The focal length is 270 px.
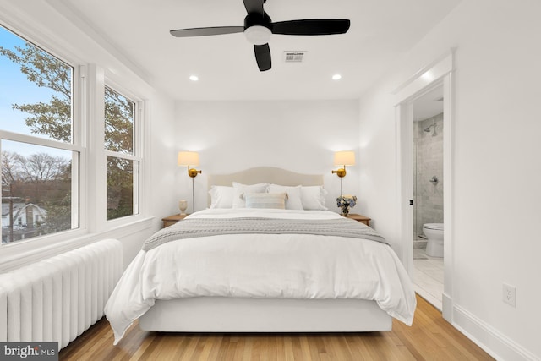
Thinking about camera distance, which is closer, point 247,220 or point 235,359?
point 235,359

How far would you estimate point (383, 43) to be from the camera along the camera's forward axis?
257cm

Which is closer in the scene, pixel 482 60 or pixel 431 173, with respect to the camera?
pixel 482 60

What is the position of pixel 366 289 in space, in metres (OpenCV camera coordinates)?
(0.66, 0.75, 1.83)

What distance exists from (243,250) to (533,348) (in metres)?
1.76

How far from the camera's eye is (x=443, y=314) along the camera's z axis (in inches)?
86.9

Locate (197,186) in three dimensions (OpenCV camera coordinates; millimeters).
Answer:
(-1175, 95, 4305)

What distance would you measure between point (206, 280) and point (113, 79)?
220 cm

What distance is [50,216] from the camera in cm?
202

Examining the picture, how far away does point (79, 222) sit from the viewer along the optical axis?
228 centimetres

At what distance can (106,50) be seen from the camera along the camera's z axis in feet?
8.04

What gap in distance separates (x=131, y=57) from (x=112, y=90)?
411 millimetres

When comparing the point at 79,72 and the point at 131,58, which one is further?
the point at 131,58

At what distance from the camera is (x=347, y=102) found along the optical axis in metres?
4.28

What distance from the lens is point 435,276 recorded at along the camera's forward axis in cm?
317

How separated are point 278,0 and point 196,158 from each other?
264 centimetres

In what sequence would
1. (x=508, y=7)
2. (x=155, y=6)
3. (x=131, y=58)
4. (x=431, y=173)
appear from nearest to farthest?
1. (x=508, y=7)
2. (x=155, y=6)
3. (x=131, y=58)
4. (x=431, y=173)

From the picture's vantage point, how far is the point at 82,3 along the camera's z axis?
2.01 meters

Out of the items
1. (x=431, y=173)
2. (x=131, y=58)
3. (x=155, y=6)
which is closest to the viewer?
(x=155, y=6)

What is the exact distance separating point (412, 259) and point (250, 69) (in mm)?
2804

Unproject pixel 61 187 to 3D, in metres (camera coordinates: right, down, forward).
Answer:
(-1.66, 0.05, 2.12)

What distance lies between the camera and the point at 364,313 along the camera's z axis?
6.21ft

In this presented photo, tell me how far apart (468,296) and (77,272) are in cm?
274
